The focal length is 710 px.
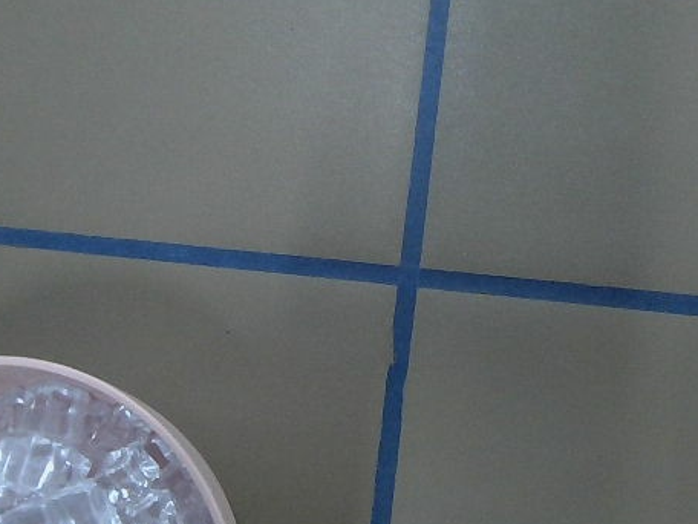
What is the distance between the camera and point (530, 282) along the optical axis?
355mm

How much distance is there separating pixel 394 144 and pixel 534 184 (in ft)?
0.24

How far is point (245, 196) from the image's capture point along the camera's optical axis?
1.234ft

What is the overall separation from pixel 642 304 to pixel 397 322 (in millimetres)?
121

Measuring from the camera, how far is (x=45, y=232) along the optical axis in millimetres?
384

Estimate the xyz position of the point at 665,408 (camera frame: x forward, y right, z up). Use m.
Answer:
(0.340, 0.153, -0.071)

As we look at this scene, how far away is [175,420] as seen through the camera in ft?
1.19

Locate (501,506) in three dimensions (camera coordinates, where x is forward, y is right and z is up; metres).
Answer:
(0.340, 0.074, -0.119)

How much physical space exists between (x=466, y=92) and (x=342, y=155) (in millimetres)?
72

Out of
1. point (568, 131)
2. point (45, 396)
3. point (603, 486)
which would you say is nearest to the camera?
point (45, 396)

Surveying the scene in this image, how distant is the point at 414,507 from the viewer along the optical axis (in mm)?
344

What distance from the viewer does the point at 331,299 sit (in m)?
0.36

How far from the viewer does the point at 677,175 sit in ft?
1.17

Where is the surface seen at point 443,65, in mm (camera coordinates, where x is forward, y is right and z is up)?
(376, 49, 103)

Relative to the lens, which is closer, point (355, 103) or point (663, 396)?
point (663, 396)

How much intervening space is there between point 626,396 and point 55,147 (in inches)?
12.83

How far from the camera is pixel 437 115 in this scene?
372 millimetres

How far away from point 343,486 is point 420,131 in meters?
0.19

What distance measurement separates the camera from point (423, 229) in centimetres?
36.4

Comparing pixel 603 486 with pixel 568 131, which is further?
pixel 568 131

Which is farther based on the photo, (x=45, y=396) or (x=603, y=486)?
(x=603, y=486)

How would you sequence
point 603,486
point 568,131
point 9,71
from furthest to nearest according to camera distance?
point 9,71, point 568,131, point 603,486

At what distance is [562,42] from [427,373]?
0.18m
